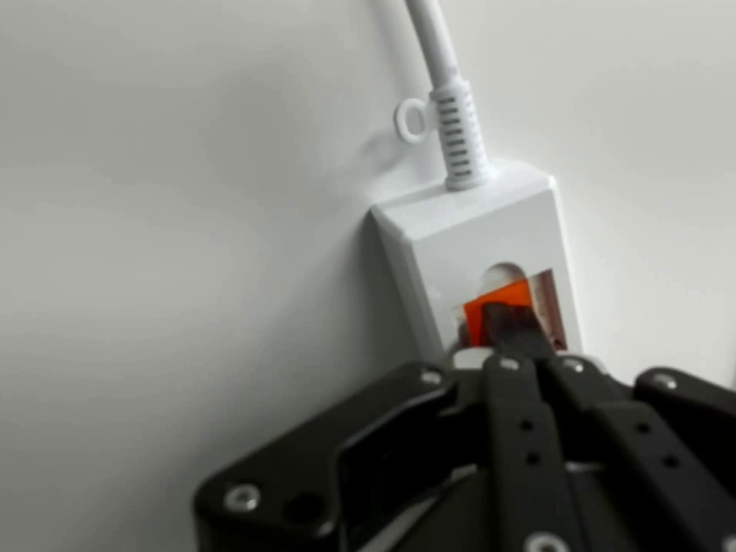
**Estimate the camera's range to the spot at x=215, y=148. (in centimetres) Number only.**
17.3

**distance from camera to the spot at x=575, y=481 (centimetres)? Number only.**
8.9

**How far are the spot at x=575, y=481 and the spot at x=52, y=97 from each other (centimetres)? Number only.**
16.2

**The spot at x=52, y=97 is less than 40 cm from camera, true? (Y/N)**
Y

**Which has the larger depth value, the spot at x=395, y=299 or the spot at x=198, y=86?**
spot at x=395, y=299

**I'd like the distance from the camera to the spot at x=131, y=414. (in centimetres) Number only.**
19.7

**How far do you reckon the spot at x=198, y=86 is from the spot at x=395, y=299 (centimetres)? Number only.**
9.4

